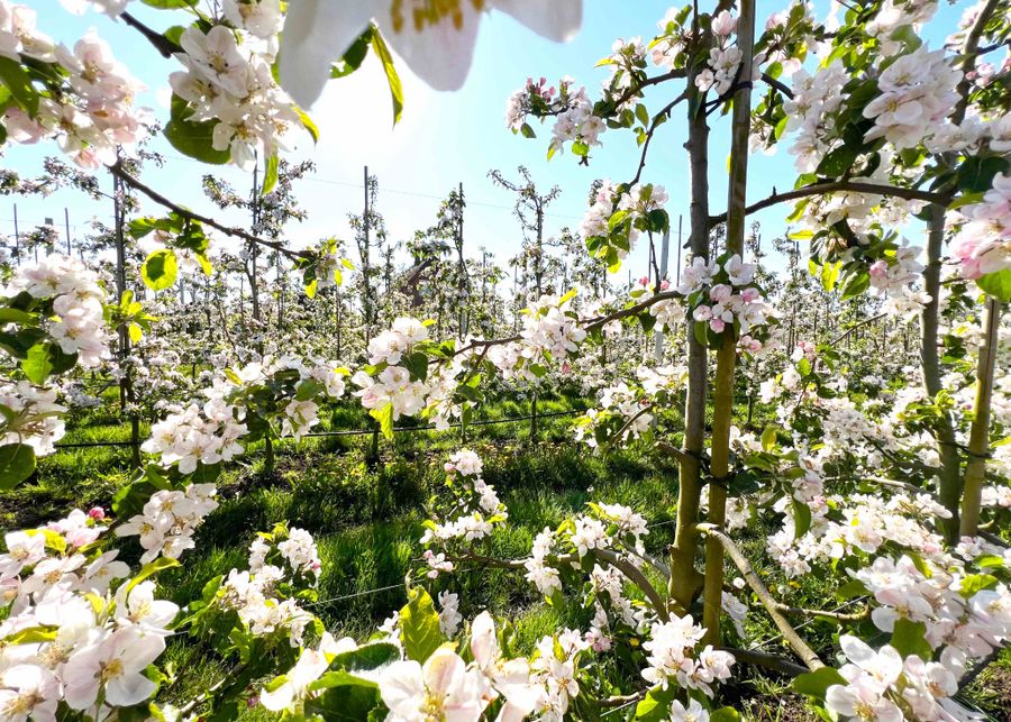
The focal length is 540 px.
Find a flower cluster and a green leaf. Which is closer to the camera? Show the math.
Flower cluster: at (236, 83), depth ≈ 35.2 cm
Green leaf: at (390, 73), depth ≈ 27.8 cm
Depths: 27.8 < 35.2
Closer to the camera: green leaf
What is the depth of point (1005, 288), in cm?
41.6
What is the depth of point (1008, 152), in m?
0.442
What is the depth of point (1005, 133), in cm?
45.3
